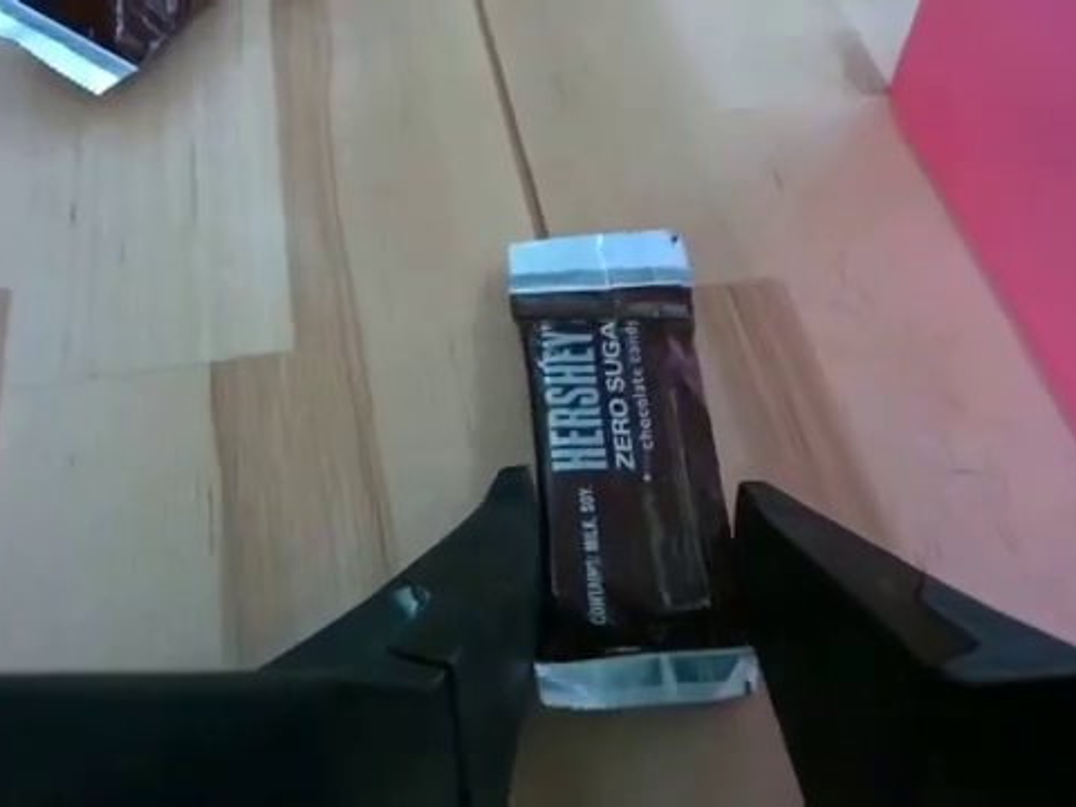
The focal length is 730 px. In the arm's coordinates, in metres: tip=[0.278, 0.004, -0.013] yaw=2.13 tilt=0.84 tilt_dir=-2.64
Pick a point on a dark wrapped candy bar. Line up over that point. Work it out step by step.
Dark wrapped candy bar: at (622, 485)
Spot straight below the gripper: (652, 520)
Gap right in the picture: about -0.005 m
Gap up in the picture: about 0.003 m
Picture right, in the arm's axes = (cos(yaw), sin(yaw)) = (cos(2.13), sin(2.13)) = (-0.531, 0.848)
Picture up, in the arm's axes = (-sin(yaw), cos(yaw)) = (-0.848, -0.531)
Move = gap right * picture right + gap up * picture up = -0.005 * (-0.531, 0.848) + 0.003 * (-0.848, -0.531) = (0.000, -0.006) m
New position = tip + move = (0.278, 0.004) + (0.000, -0.006) = (0.278, -0.002) m
Distance to move = sqrt(0.000^2 + (-0.006)^2) = 0.006 m
Already lined up (within 0.02 m)? 0.006 < 0.02, so yes
